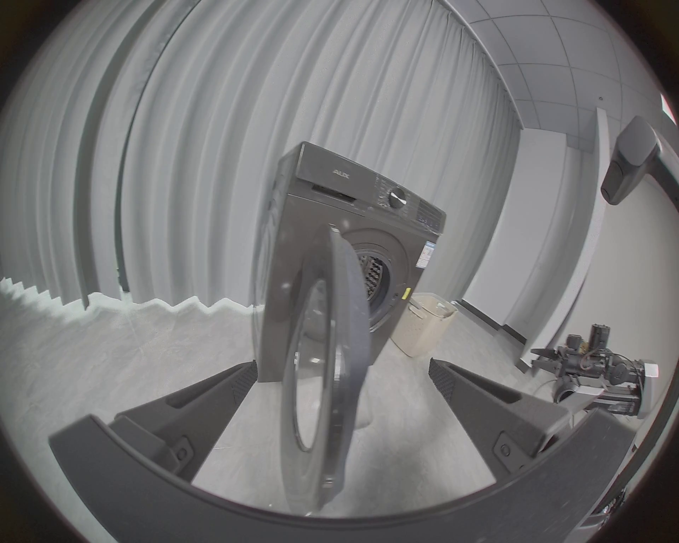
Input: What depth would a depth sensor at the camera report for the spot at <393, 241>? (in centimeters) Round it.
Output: 59 cm
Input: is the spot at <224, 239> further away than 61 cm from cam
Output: yes
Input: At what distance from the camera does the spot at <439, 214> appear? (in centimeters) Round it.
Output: 63 cm
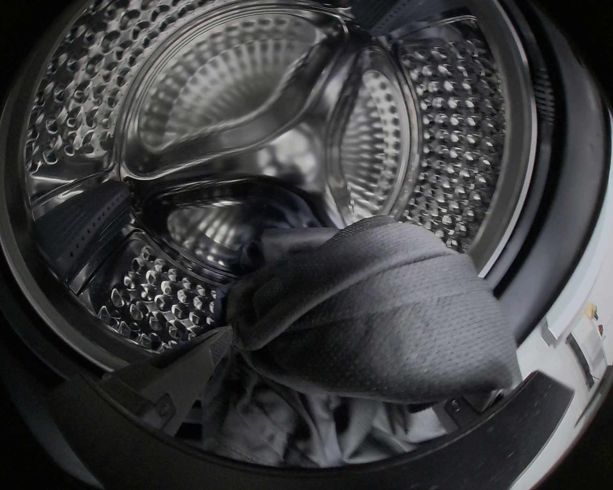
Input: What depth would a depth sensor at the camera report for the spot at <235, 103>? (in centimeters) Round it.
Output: 16 cm
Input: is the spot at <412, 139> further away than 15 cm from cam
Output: yes
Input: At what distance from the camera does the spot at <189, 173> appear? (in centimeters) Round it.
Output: 19 cm
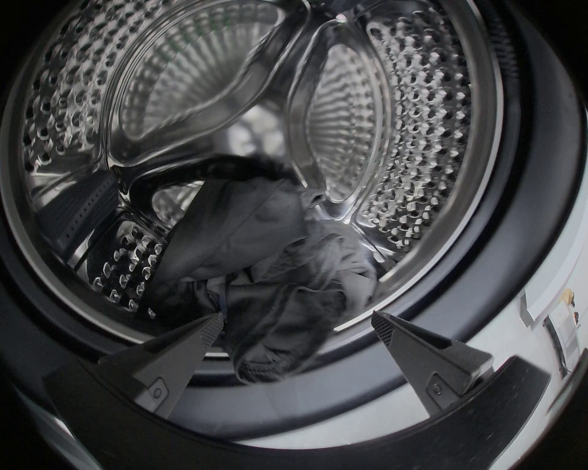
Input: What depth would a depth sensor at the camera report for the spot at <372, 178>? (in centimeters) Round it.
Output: 30 cm
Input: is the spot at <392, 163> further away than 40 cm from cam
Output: no
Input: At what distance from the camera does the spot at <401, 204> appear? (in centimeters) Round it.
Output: 25 cm
